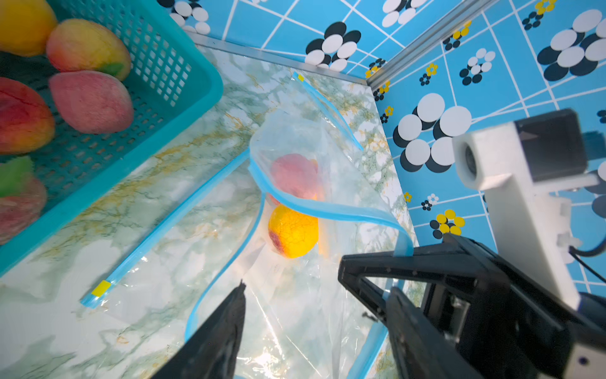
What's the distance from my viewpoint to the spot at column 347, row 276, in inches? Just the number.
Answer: 5.7
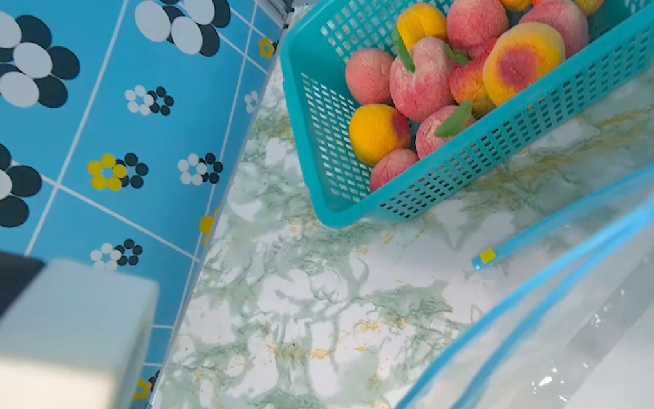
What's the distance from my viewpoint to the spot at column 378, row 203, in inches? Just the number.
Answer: 14.4
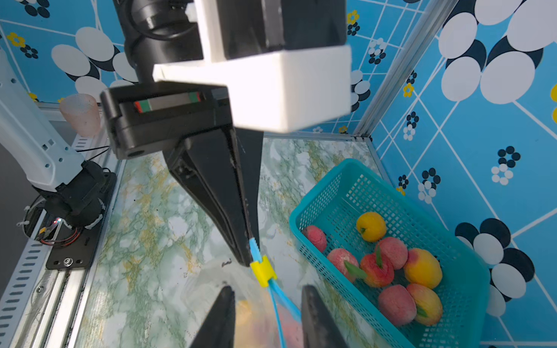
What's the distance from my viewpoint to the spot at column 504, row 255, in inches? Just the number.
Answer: 20.0
